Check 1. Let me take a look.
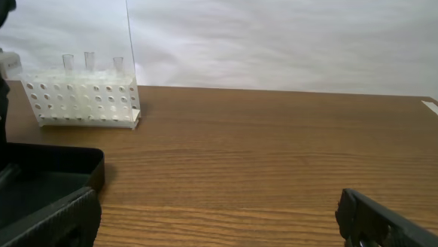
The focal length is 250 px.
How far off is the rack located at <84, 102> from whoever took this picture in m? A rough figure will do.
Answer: 0.42 metres
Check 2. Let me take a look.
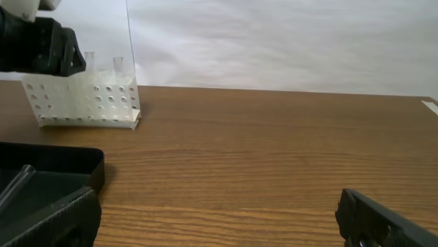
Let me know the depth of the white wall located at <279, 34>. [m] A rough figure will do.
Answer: 0.57 metres
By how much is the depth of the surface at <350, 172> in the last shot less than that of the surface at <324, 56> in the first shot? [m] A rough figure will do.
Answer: 0.22 metres
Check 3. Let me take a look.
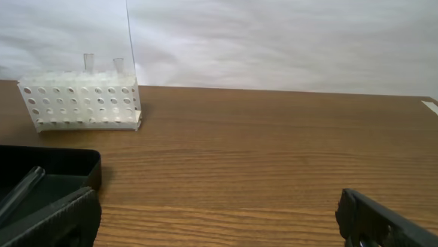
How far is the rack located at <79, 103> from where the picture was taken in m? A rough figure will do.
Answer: 0.42 metres
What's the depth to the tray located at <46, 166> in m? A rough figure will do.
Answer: 0.34 metres
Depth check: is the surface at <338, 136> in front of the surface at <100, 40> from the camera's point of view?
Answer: yes
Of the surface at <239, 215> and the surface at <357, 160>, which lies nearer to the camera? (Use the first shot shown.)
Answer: the surface at <239, 215>
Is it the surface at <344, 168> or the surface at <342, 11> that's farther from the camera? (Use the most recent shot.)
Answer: the surface at <342, 11>
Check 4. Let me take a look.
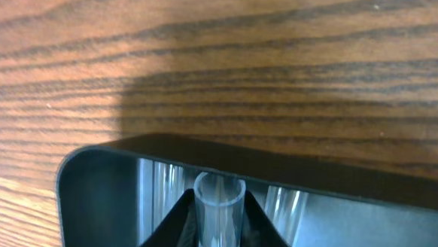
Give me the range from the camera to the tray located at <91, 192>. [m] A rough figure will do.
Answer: 0.11 metres
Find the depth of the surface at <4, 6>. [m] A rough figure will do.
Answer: 0.13 metres
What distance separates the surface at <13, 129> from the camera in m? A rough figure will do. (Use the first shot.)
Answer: 0.44 metres
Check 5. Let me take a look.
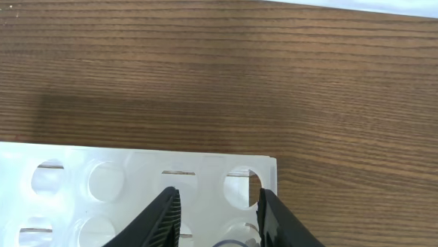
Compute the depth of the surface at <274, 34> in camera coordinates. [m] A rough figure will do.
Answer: 0.25 metres
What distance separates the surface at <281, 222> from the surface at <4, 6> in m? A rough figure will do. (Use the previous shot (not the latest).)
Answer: 0.18 metres
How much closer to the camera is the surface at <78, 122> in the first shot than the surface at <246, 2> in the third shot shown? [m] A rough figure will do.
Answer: 0.10 metres
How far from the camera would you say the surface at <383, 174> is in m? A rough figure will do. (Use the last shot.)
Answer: 0.21 metres
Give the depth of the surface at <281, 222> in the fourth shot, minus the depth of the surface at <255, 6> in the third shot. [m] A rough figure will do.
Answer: -0.42 metres
